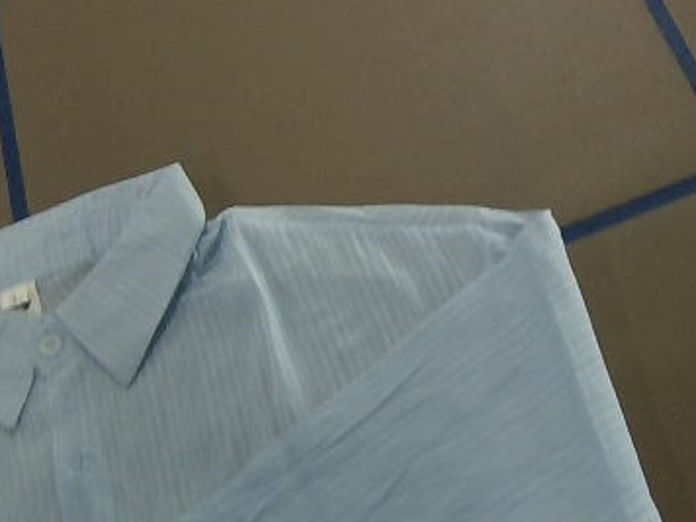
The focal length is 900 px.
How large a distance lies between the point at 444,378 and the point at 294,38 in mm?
236

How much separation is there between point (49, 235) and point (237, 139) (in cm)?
12.2

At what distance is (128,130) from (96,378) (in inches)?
6.04

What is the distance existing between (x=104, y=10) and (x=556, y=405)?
38.8 cm

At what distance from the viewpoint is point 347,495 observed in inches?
17.94

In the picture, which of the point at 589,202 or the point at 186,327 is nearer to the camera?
the point at 589,202

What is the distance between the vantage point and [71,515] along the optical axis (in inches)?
19.33

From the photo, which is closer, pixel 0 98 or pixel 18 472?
pixel 18 472

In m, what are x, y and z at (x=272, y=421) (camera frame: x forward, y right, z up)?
(0.480, -0.038, -0.082)

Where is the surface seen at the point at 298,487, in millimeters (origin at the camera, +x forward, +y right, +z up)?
(464, -24, -112)

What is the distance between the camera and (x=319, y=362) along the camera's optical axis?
48.5 centimetres

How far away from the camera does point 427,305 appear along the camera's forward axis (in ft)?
1.578

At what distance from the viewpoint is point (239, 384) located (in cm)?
49.3

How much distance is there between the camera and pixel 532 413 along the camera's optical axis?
44.7 cm

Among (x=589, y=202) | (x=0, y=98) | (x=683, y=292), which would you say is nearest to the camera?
(x=683, y=292)

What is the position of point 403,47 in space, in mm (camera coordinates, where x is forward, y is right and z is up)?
(541, 33, 129)

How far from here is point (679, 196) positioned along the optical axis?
46.7 centimetres

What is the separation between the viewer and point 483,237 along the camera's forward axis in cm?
48.5

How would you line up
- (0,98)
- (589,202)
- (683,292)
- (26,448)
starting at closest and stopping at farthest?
(683,292), (589,202), (26,448), (0,98)

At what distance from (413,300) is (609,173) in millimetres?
128

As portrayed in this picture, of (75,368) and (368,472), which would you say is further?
(75,368)

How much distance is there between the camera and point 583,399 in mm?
441
